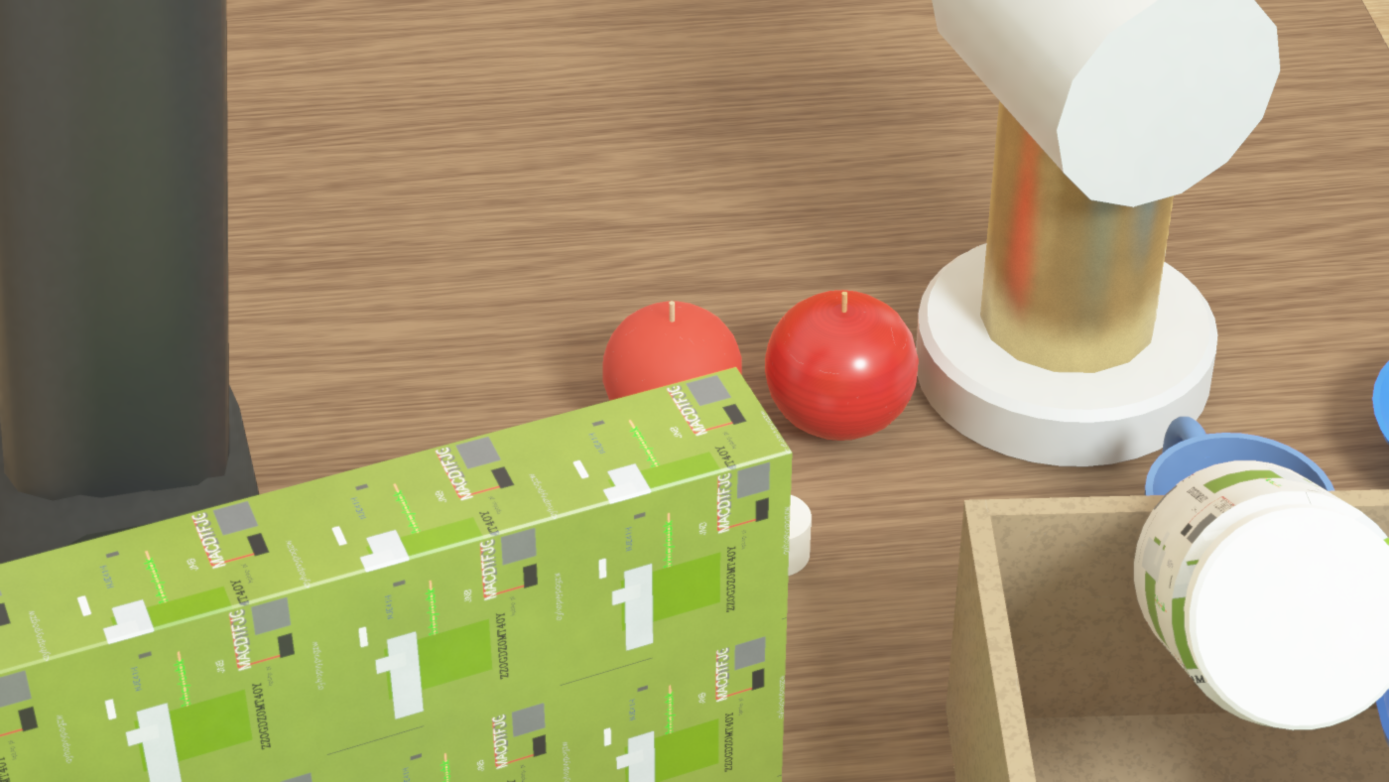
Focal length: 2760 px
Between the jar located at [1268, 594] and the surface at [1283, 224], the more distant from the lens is the surface at [1283, 224].
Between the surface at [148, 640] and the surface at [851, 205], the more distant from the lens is the surface at [851, 205].
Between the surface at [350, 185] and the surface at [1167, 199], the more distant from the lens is the surface at [350, 185].
